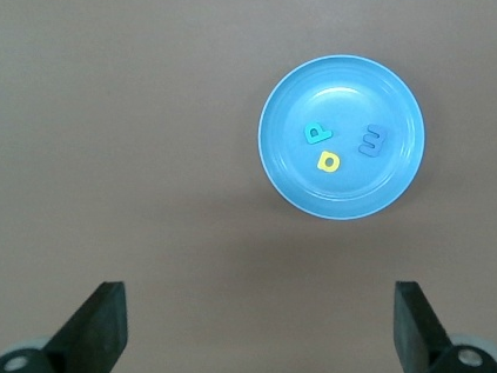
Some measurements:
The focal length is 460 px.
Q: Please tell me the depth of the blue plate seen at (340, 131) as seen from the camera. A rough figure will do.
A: I'd say 558 mm.
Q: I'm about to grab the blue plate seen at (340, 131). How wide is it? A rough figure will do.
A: Close to 195 mm.
